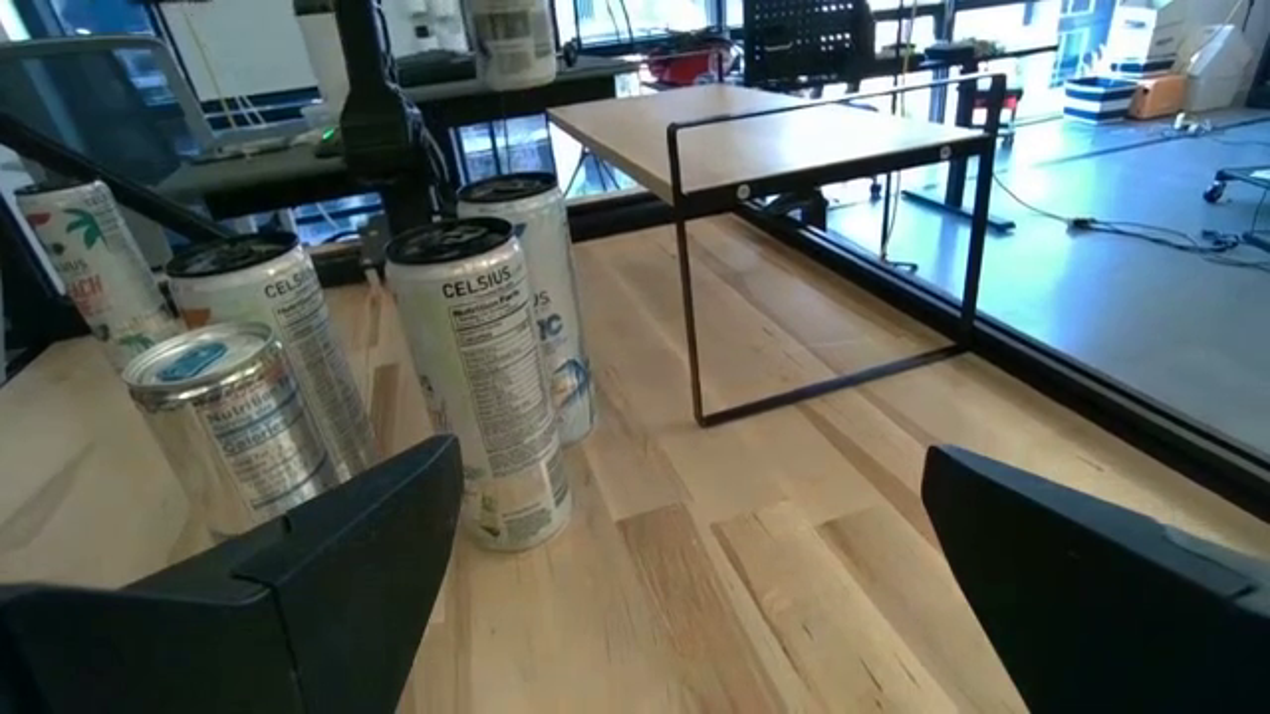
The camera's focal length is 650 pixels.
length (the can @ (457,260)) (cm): 16.0
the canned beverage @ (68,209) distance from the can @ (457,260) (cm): 43.5
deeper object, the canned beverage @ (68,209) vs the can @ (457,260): canned beverage
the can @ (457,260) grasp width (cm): 5.2
